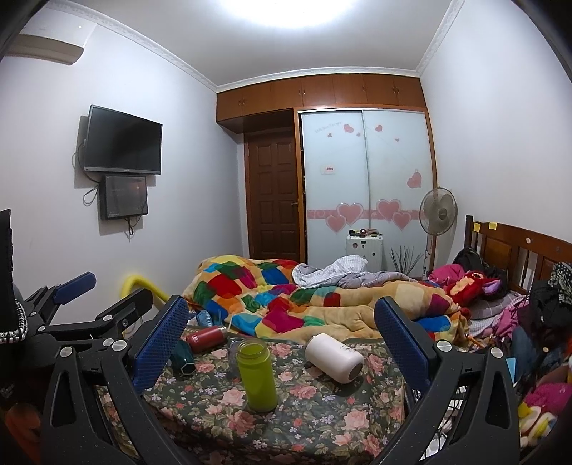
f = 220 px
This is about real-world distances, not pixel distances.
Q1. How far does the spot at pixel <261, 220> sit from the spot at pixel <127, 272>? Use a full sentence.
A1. The real-world distance between the spot at pixel <127, 272> and the spot at pixel <261, 220> is approximately 2.14 metres.

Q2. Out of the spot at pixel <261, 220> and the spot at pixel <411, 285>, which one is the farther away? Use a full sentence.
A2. From the camera's viewpoint, the farther of the spot at pixel <261, 220> and the spot at pixel <411, 285> is the spot at pixel <261, 220>.

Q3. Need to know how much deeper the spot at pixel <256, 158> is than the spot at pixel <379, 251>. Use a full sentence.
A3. The spot at pixel <256, 158> is farther from the camera than the spot at pixel <379, 251> by 1.16 metres.

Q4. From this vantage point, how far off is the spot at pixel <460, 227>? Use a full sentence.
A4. The distance between the camera and the spot at pixel <460, 227> comes out to 1.46 metres.

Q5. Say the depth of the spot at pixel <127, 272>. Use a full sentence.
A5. The distance between the lens and the spot at pixel <127, 272> is 1.32 metres.

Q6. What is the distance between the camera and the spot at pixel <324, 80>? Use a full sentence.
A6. The distance between the lens and the spot at pixel <324, 80> is 2.05 metres.

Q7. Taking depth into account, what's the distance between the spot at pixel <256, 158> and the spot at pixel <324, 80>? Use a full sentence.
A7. As the crow flies, the spot at pixel <256, 158> to the spot at pixel <324, 80> is 1.49 metres.

